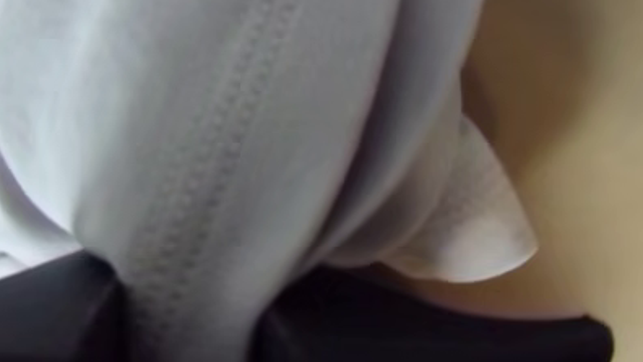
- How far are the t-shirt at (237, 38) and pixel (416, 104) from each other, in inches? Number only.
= 1.1
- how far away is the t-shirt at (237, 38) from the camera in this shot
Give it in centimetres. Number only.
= 7.4
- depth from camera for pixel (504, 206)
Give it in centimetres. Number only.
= 10.9
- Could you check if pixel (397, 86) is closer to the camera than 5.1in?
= Yes.
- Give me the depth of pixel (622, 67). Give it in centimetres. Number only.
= 10.2
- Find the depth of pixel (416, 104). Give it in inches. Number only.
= 3.2
